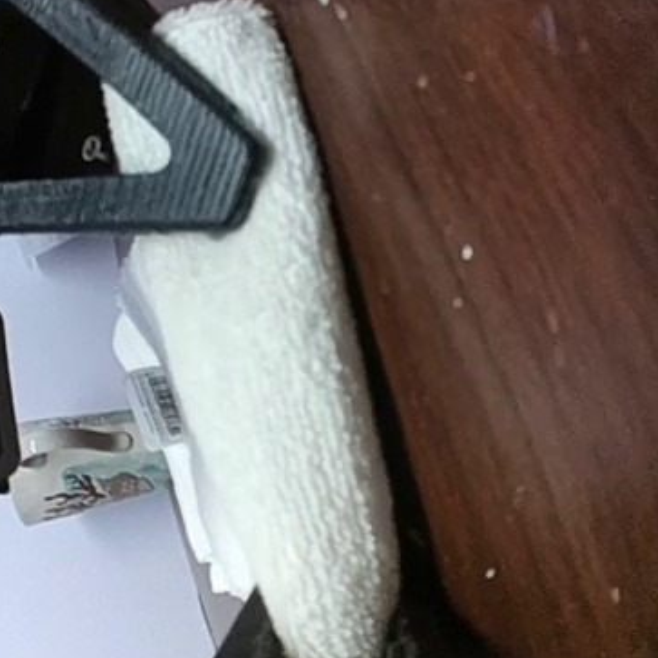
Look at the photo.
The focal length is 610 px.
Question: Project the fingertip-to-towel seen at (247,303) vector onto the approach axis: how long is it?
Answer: 1.5 cm.

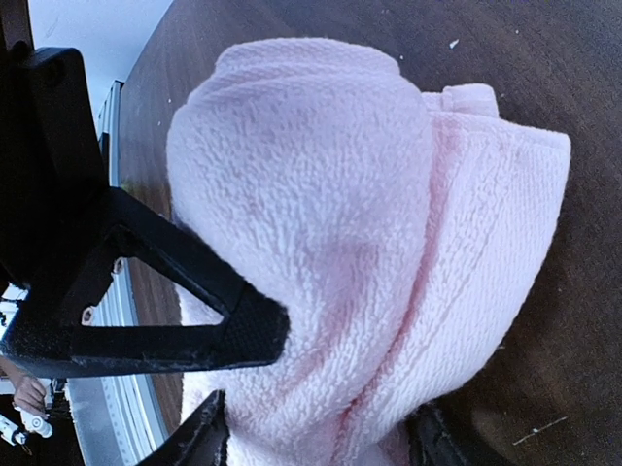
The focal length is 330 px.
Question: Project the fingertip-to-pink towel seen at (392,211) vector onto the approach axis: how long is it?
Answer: 0.6 cm.

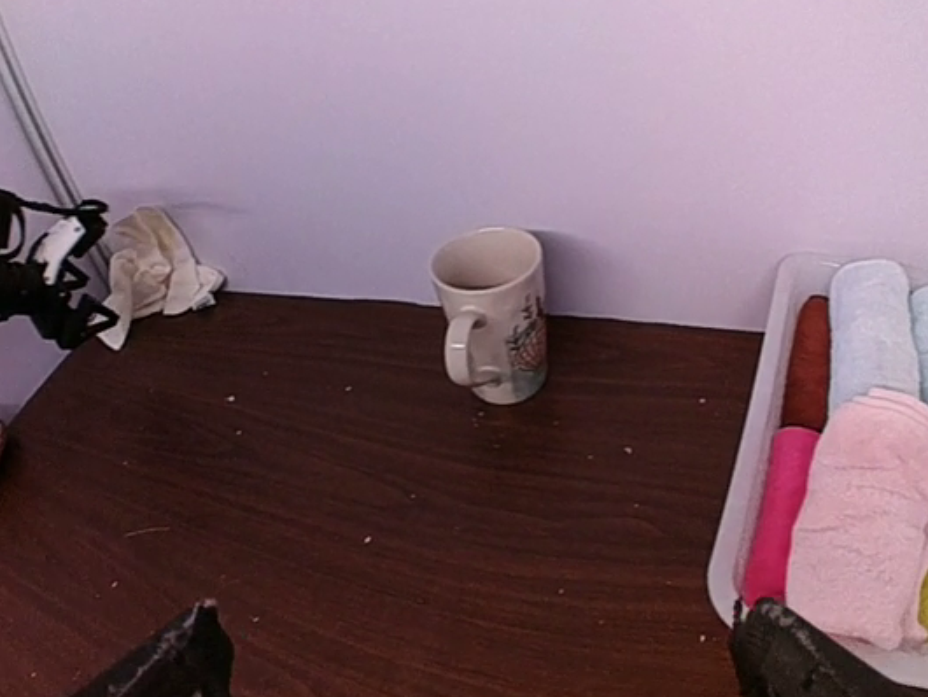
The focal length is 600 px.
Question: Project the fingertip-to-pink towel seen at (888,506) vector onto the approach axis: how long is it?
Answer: 14.0 cm.

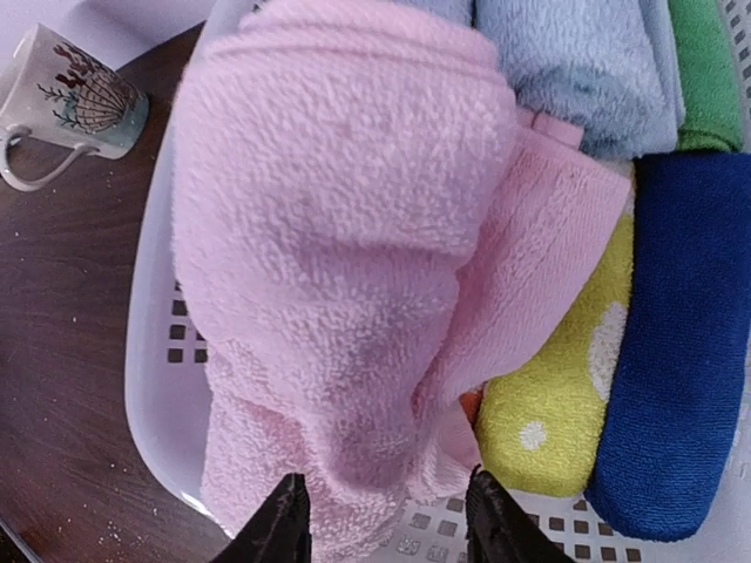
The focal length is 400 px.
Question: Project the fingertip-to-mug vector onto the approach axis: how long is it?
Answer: 19.2 cm.

